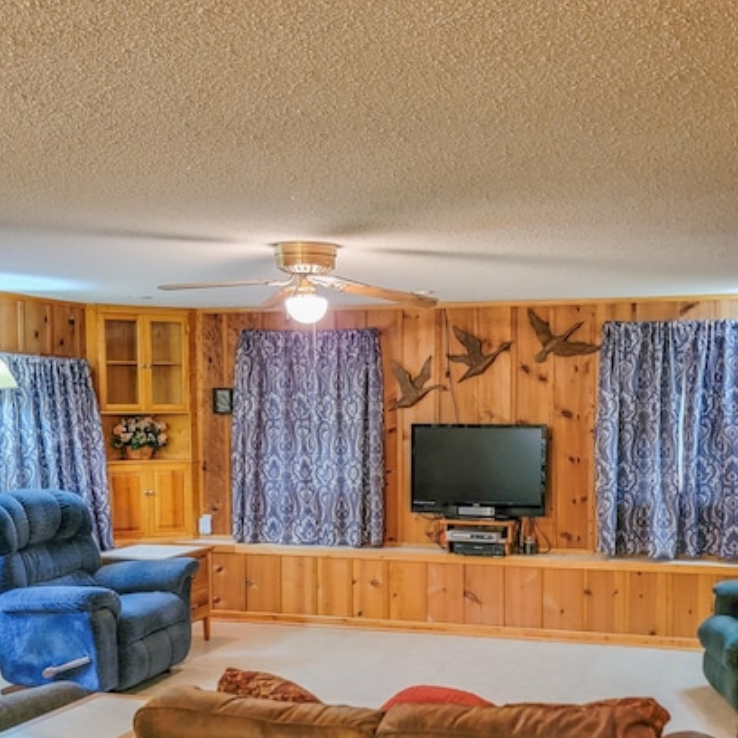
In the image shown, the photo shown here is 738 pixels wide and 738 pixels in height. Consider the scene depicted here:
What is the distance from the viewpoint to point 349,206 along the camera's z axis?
11.8 ft

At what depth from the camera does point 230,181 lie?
126 inches

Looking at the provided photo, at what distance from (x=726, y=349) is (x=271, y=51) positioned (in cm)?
506

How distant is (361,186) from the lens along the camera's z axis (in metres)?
3.27

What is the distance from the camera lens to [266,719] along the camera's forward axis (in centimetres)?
228

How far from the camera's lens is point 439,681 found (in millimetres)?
5478

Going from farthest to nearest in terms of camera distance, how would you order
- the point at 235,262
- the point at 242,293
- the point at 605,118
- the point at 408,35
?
the point at 242,293
the point at 235,262
the point at 605,118
the point at 408,35

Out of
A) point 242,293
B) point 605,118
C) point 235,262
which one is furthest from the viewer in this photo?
point 242,293

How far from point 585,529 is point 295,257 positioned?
3.48m

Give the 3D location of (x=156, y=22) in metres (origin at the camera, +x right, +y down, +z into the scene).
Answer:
(-0.40, -0.66, 1.92)

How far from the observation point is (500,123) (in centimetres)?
252

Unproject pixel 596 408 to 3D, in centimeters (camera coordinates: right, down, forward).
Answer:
(163, 28, 671)

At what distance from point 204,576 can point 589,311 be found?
3315 millimetres

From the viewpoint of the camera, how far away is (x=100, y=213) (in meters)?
3.80

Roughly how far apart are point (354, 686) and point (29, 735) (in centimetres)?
275

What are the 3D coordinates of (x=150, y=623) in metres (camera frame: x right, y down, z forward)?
(-1.25, 1.46, 5.46)

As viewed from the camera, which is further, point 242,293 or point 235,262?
point 242,293

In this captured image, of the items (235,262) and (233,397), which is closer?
(235,262)

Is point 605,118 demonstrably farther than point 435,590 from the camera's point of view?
No

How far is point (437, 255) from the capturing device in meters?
4.70

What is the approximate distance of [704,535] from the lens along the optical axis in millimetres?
6378

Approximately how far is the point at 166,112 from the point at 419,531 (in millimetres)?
5117

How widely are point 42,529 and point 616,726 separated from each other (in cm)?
436
